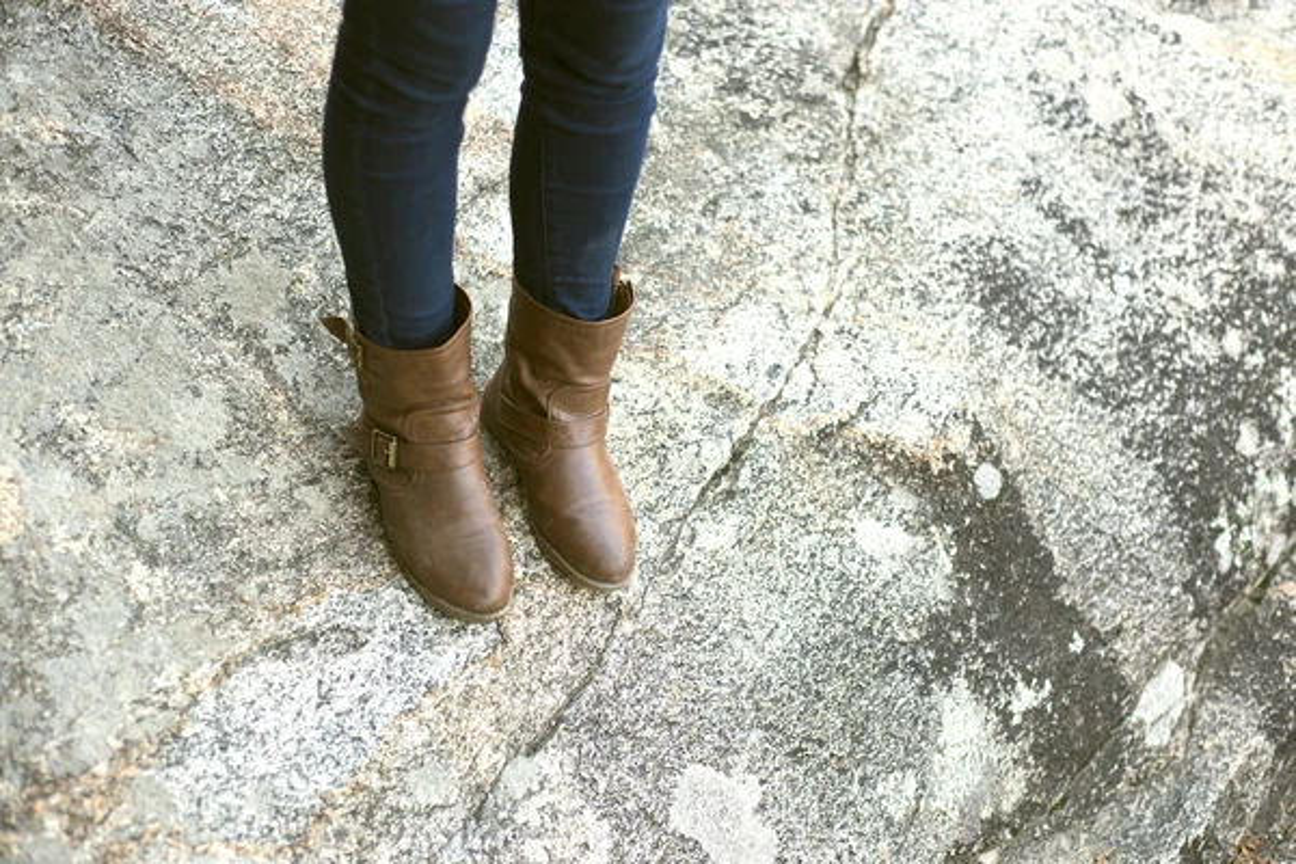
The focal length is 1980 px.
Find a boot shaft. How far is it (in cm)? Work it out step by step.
Location: (562, 355)
Opposite edges: (510, 398), (633, 297)
Span in pixels = sqrt((633 - 510)^2 + (398 - 297)^2) = 159 px
Actual span: about 13.5 cm
Distance = focal length * actual span / span in pixels = 1980 * 13.5 / 159 = 168.1 cm
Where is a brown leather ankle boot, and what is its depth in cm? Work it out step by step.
Location: (433, 469)
Opposite edges: (346, 322), (476, 621)
Span in pixels = sqrt((476 - 346)^2 + (621 - 322)^2) = 326 px
Actual span: about 27.3 cm
Distance = focal length * actual span / span in pixels = 1980 * 27.3 / 326 = 165.8 cm
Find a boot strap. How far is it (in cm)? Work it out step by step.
Location: (411, 452)
Opposite edges: (346, 439), (476, 459)
Span in pixels = sqrt((476 - 346)^2 + (459 - 439)^2) = 132 px
Actual span: about 11.0 cm
Distance = focal length * actual span / span in pixels = 1980 * 11.0 / 132 = 165.0 cm
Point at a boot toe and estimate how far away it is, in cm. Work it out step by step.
Location: (465, 577)
Opposite edges: (402, 569), (513, 579)
Span in pixels = sqrt((513 - 402)^2 + (579 - 569)^2) = 111 px
Actual span: about 9.3 cm
Distance = focal length * actual span / span in pixels = 1980 * 9.3 / 111 = 165.9 cm
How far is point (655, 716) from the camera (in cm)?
171.2
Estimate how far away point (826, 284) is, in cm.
199.6
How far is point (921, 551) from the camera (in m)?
1.862
